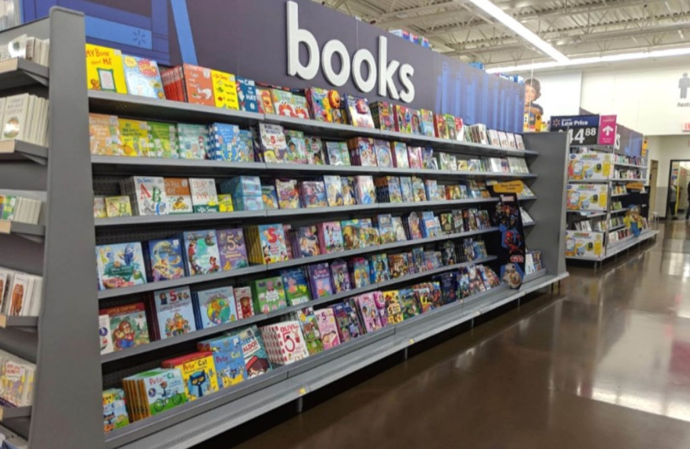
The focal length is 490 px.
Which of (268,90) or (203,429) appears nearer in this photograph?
(203,429)

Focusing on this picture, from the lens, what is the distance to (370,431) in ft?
10.5

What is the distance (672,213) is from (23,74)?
76.4ft

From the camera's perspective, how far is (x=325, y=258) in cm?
386

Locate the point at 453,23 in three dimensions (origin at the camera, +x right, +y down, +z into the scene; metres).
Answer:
(3.10, -5.74, 14.02)

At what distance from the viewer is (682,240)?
1360cm

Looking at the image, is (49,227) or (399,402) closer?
(49,227)

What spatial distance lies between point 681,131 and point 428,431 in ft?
56.4

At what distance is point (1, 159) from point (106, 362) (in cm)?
122

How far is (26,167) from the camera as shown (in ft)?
7.51

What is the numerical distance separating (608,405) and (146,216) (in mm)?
3480

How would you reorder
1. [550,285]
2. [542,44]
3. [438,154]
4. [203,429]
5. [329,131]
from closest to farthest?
[203,429] → [329,131] → [438,154] → [550,285] → [542,44]

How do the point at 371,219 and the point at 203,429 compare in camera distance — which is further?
the point at 371,219

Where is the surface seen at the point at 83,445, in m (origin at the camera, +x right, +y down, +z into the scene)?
(-1.21, 1.03, 2.29)

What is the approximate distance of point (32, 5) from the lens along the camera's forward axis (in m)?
2.40

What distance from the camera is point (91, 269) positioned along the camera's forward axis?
7.54 feet

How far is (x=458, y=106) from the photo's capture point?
19.4ft

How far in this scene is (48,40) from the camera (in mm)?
2092

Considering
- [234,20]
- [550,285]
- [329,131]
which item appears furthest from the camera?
[550,285]

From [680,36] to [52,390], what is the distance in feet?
58.9

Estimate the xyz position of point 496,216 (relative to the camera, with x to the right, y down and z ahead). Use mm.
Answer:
(1926, -98, 6234)

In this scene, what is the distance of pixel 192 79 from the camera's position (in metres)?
2.89

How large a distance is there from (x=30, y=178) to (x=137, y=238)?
81 centimetres
